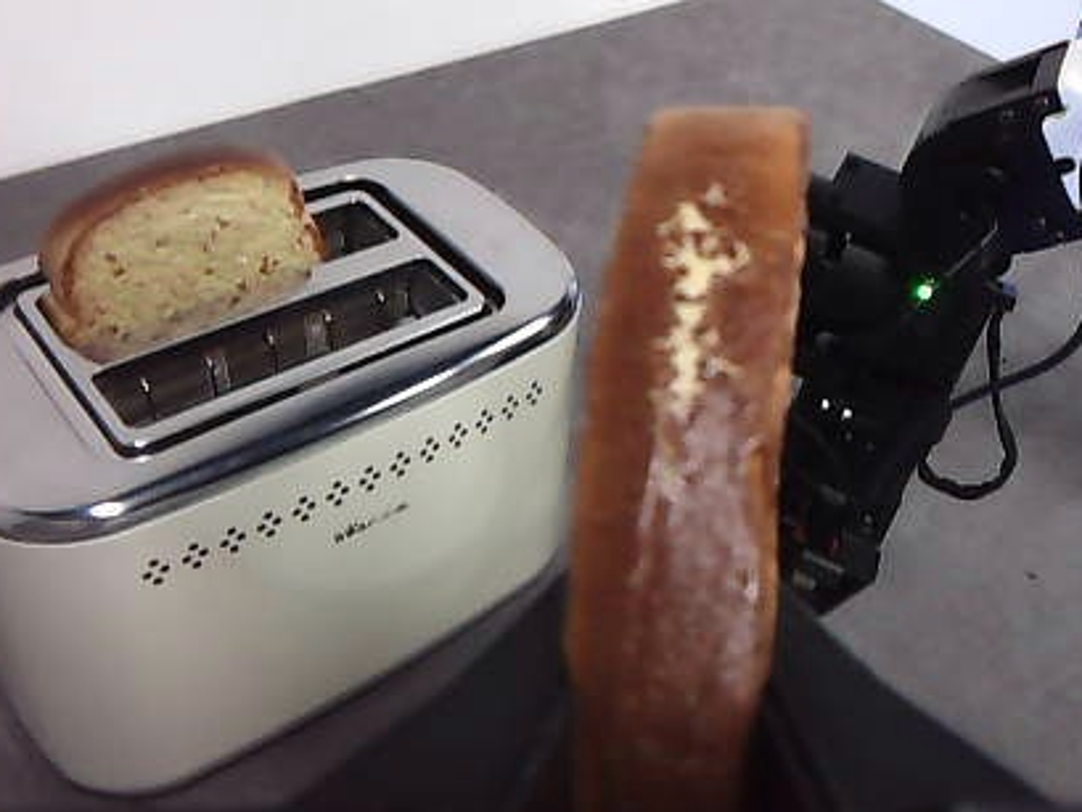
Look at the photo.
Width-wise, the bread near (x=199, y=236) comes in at 6.4 cm.
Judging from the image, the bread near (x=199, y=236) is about 9.9 cm long.
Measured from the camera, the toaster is 42.1 cm away.
